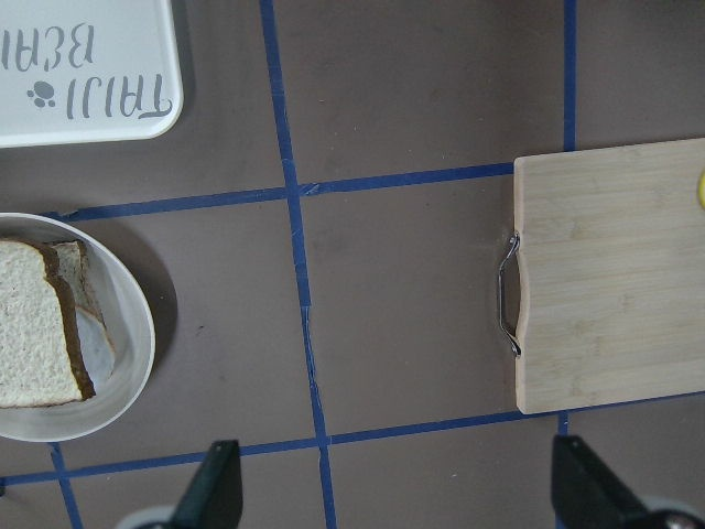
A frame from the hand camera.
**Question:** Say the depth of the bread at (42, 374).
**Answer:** Approximately 401 millimetres.

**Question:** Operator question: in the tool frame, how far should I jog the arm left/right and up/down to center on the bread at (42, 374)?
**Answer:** Go 258 millimetres left and 55 millimetres down.

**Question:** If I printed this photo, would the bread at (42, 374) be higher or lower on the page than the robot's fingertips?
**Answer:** In the photo, the bread at (42, 374) appears higher than the robot's fingertips.

